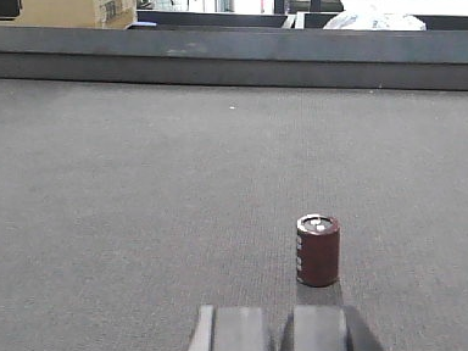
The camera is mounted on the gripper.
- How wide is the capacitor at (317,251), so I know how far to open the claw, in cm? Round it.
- about 3 cm
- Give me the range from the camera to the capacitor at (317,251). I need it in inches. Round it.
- about 16 in
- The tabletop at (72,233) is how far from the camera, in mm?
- about 483 mm
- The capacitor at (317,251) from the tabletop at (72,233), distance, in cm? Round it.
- about 21 cm
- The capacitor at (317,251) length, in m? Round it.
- about 0.05 m
